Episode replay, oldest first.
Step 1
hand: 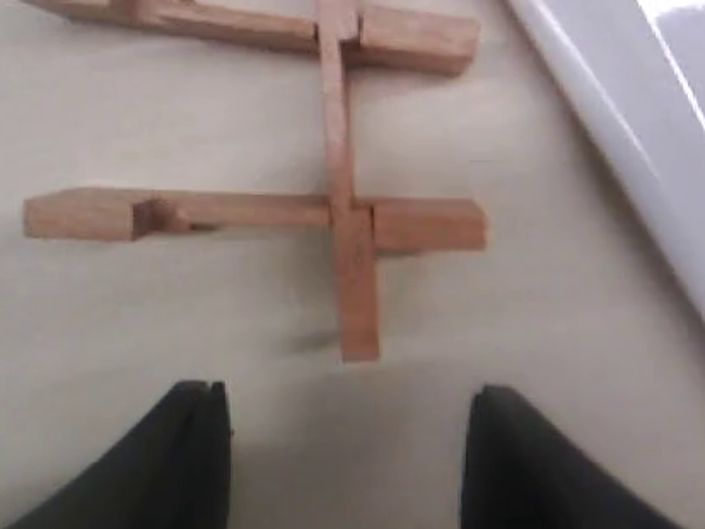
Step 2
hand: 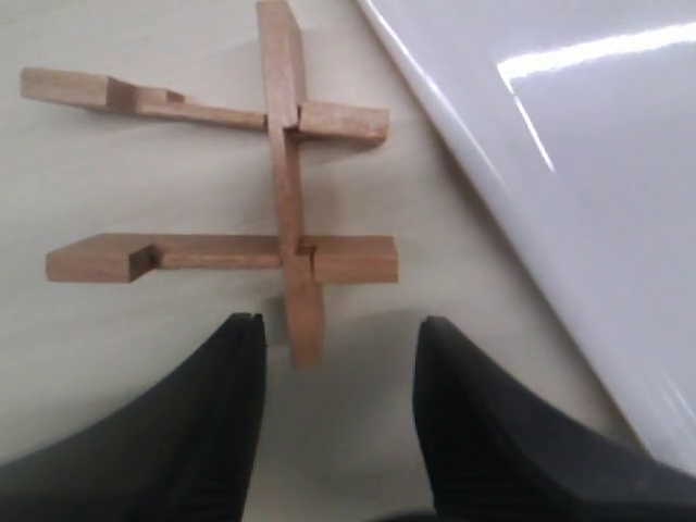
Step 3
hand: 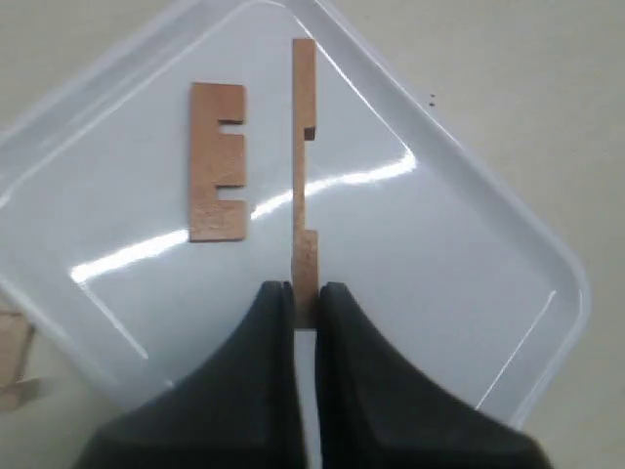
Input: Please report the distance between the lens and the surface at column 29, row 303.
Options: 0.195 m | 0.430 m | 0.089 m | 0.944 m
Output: 0.195 m
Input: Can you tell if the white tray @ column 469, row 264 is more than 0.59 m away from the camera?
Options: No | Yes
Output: No
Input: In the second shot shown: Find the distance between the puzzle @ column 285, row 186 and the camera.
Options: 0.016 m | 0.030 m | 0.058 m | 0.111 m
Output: 0.111 m
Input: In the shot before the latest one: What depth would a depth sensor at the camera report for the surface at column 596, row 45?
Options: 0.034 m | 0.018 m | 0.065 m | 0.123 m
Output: 0.123 m
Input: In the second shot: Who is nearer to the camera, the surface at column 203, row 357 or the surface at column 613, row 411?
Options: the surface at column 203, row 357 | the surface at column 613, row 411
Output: the surface at column 203, row 357
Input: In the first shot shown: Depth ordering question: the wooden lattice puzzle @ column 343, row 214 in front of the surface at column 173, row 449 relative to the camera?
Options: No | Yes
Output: No
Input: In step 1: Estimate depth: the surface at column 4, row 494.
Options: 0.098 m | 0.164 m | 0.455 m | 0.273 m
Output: 0.164 m
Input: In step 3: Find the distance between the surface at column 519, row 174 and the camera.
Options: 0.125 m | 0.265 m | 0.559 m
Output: 0.265 m
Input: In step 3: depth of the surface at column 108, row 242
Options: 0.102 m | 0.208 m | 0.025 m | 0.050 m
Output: 0.208 m
